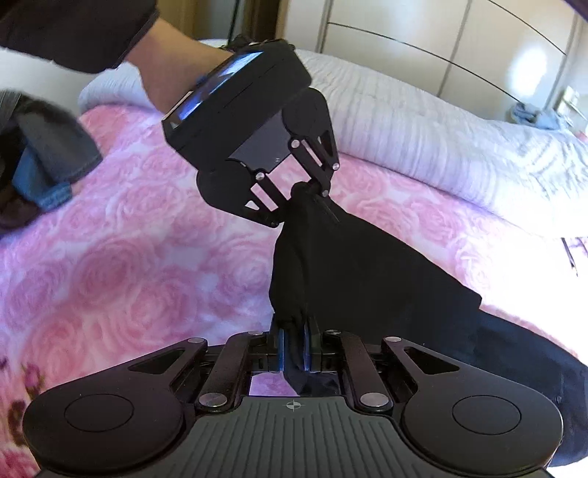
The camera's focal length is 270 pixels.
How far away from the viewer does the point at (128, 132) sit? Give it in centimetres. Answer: About 55.0 cm from the camera.
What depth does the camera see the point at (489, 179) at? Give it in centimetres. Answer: Its depth is about 47.7 cm.
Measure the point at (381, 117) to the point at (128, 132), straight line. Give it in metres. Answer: It comes to 0.595 m.
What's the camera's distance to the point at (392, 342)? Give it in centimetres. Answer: About 8.7 cm.
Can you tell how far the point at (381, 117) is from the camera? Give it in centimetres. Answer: It's 50.1 cm away.
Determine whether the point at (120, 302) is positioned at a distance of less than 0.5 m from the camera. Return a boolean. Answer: True
